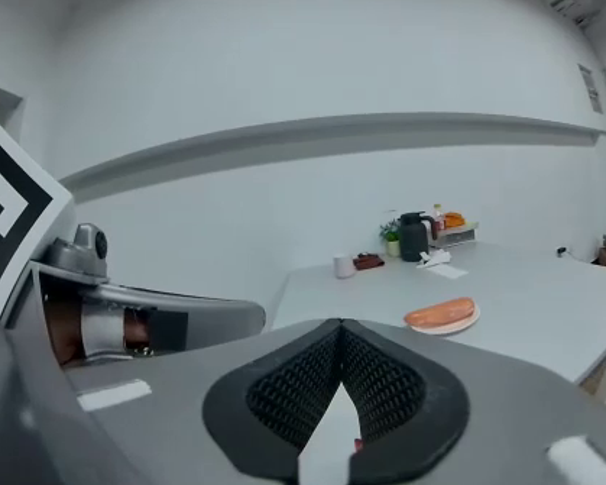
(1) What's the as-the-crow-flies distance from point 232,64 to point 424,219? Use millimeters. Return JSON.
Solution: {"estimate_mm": 1172}
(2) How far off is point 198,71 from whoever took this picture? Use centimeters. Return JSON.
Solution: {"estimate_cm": 86.0}
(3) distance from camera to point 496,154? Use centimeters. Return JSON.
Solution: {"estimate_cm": 99.1}
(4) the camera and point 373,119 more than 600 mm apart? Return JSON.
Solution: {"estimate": true}
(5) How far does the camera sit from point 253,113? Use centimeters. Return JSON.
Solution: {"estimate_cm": 88.2}
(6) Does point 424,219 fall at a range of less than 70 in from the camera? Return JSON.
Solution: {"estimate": true}
